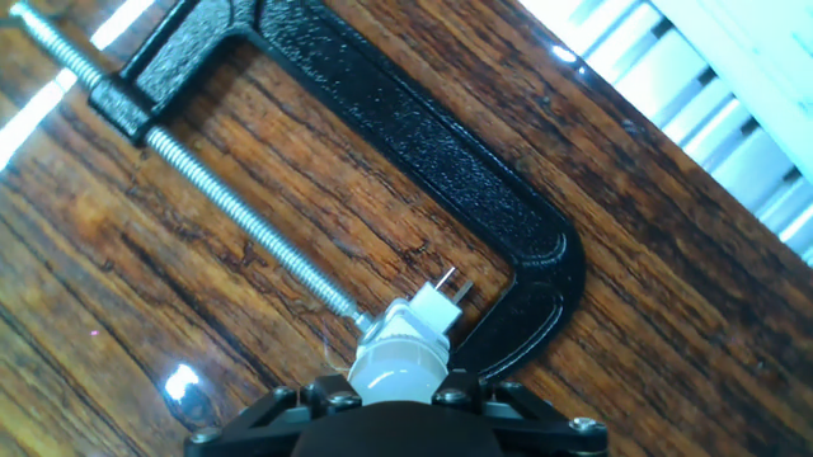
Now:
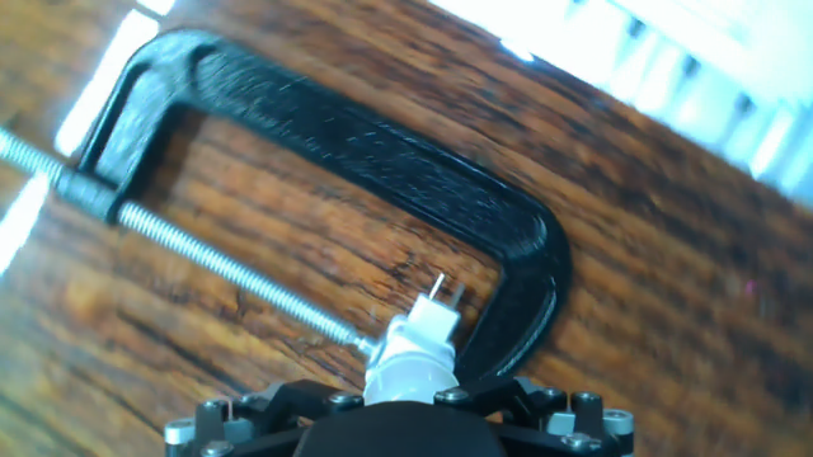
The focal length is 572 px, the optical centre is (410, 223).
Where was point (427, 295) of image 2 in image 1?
[433, 285]
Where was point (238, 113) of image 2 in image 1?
[291, 61]
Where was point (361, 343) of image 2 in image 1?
[359, 318]
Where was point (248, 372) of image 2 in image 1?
[240, 323]
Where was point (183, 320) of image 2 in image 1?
[186, 257]
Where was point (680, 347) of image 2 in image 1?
[669, 391]
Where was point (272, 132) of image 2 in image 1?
[319, 88]
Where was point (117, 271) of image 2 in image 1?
[131, 192]
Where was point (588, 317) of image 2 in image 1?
[586, 341]
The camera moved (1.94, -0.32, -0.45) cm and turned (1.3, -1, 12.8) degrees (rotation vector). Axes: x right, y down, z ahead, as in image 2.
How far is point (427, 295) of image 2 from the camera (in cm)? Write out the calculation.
Match in image 1: (433, 285)
Lens distortion: small
Without the rotation = (433, 285) rotated by (-1.3, 1, -12.8) degrees = (458, 290)
Parallax in x = 458 - 427 = 31 px
Pixels from centre = 458 - 410 = 48 px
Depth = (focal length * move right - pixels from centre * move ahead) / parallax = (572 * 1.94 - 48 * (-0.45)) / 31 = (1109.68 - (-21.6)) / 31 = 1131.28 / 31 = 36.5 cm
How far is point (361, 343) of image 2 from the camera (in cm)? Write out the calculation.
Match in image 1: (359, 318)
Lens distortion: small
Without the rotation = (359, 318) rotated by (-1.3, 1, -12.8) degrees = (393, 339)
Parallax in x = 393 - 361 = 32 px
Pixels from centre = 393 - 410 = -17 px
Depth = (focal length * move right - pixels from centre * move ahead) / parallax = (572 * 1.94 - (-17) * (-0.45)) / 32 = (1109.68 - 7.65) / 32 = 1102.03 / 32 = 34.4 cm
